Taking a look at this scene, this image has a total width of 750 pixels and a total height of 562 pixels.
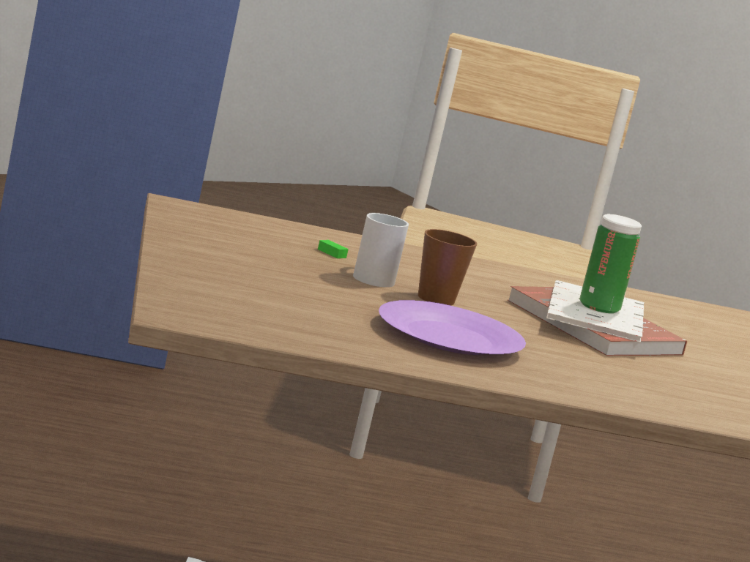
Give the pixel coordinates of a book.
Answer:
[593,320]

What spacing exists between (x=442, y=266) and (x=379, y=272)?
0.105 m

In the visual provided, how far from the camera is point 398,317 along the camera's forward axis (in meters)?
2.968

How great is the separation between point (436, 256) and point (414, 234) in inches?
41.26

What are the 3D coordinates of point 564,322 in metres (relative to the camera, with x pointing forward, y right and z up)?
(3.094, 0.293, -0.064)

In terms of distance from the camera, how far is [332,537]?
370.4cm

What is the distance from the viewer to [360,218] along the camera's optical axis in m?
6.170

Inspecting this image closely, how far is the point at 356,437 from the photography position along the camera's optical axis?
4.124 meters

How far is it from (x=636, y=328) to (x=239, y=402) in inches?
54.48

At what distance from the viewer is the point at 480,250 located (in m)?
4.137

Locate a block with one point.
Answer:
(332,249)

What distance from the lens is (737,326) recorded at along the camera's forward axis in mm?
3422

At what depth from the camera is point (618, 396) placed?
2.870 meters

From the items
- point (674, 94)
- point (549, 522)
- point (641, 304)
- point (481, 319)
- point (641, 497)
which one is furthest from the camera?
point (674, 94)

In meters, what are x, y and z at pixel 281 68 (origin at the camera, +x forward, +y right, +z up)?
(6.228, -0.291, 0.664)

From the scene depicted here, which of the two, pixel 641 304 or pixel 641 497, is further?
pixel 641 497

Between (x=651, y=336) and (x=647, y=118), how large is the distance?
280.7 centimetres

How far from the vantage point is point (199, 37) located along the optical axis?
4193 millimetres

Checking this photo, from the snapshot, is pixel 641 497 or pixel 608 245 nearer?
pixel 608 245
